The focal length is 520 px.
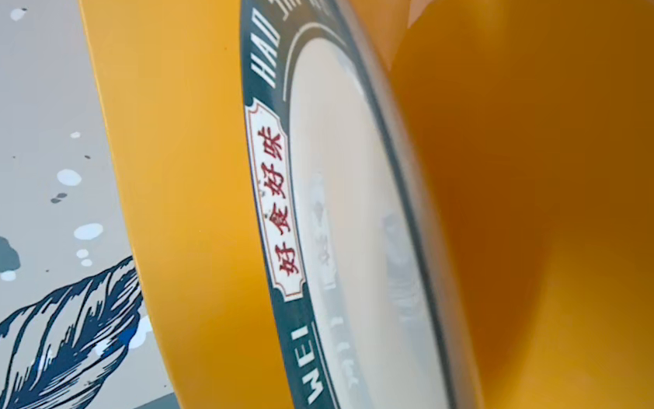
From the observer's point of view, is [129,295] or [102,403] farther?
[102,403]

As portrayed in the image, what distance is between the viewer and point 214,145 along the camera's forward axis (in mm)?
258

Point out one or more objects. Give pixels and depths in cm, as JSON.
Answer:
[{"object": "green-rimmed plate", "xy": [354, 230], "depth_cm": 16.6}]

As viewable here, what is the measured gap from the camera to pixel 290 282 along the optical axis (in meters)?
0.222

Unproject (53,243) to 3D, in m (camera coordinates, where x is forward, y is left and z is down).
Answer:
(0.408, 0.166, 0.023)

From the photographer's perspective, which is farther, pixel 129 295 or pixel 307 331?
pixel 129 295

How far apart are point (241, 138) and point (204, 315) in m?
0.081

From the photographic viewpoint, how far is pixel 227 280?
28.2 centimetres

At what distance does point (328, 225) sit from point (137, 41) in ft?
0.351

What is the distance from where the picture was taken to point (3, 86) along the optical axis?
0.358 meters

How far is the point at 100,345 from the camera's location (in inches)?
17.83

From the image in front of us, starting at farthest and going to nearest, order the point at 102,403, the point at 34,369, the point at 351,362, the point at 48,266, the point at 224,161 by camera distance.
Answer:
the point at 102,403 → the point at 34,369 → the point at 48,266 → the point at 224,161 → the point at 351,362

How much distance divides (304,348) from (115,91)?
0.121 meters

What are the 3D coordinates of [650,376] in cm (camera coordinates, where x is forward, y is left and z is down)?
(10.0, -7.0, 3.6)

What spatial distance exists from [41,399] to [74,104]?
0.210m

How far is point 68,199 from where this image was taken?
1.308 feet

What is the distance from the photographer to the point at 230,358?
0.263 meters

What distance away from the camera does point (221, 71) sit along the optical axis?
0.241 metres
